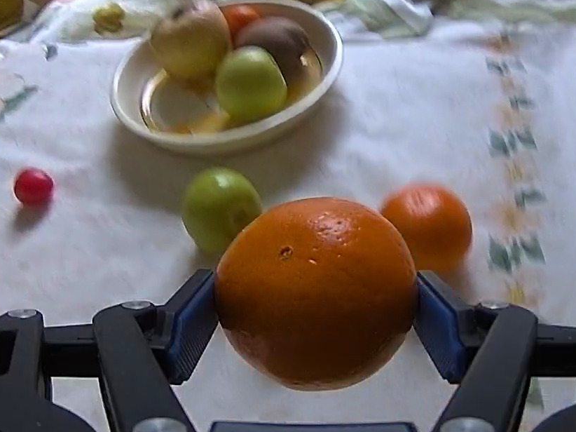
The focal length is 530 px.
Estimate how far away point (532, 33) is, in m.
0.451
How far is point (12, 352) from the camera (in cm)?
7.8
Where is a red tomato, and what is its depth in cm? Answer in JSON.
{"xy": [33, 189], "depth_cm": 36.8}
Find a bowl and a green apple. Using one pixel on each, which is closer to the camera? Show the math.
Bowl: at (150, 103), depth ≈ 43.6 cm
Green apple: at (220, 201), depth ≈ 30.4 cm
Comparison: 30.4 < 43.6
Answer: green apple
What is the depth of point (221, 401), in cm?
26.3
